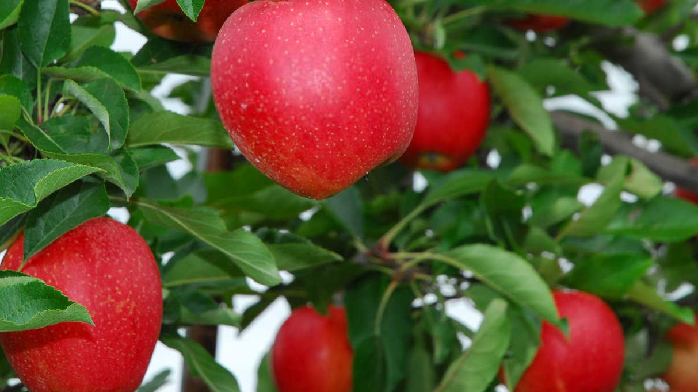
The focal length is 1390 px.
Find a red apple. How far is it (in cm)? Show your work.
Pixel: (316, 87)
Edge pixels: (220, 30), (408, 141)
Apparent span = √((408 − 220)² + (141 − 30)²) = 218 px
Actual span ≈ 8.2 cm
Depth = focal length × actual span / apparent span = 1390 × 8.2 / 218 = 52.3 cm
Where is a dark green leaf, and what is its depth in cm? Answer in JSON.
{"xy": [49, 6], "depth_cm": 62.7}
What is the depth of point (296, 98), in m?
0.517
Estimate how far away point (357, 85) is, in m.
0.520
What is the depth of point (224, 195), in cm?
89.8
